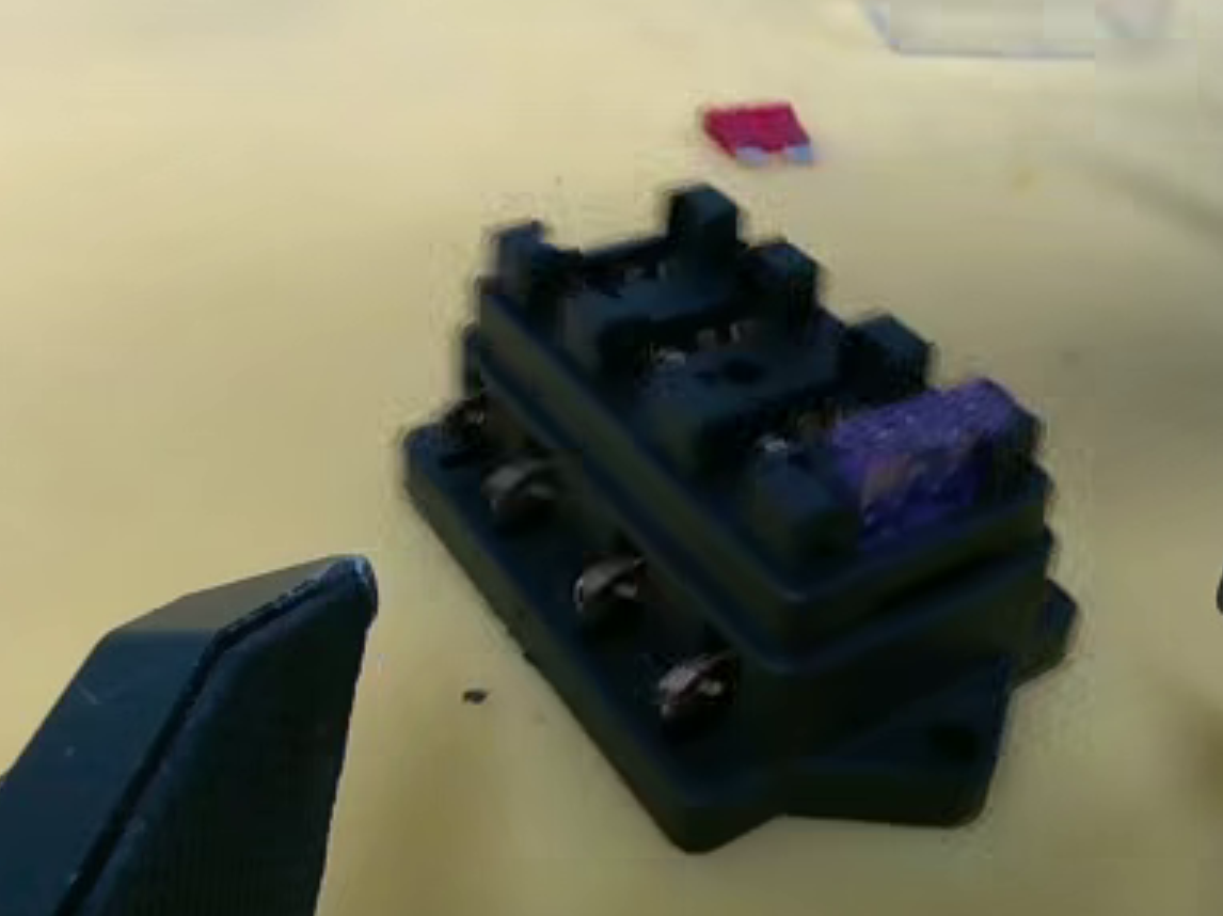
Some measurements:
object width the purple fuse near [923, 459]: 0.012 meters.
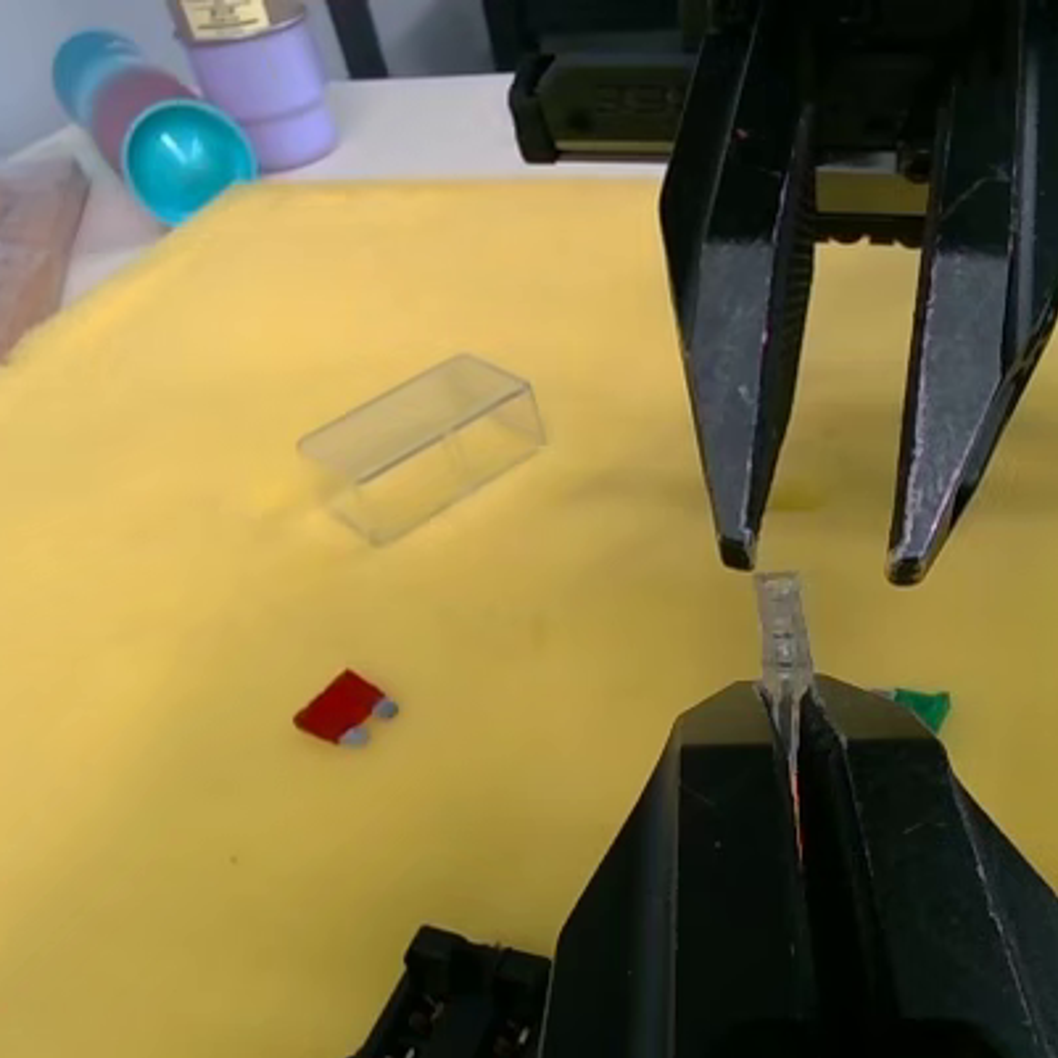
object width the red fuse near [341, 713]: 0.018 meters.
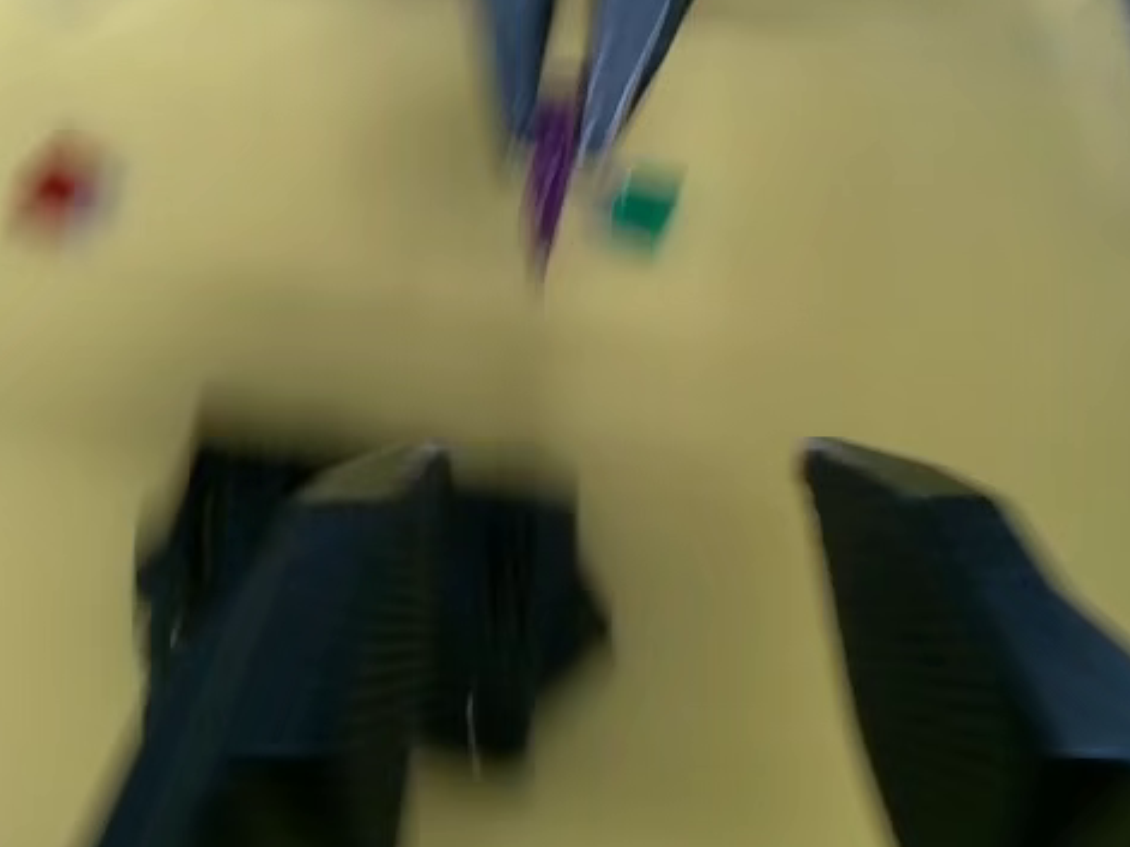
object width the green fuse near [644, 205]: 0.014 meters.
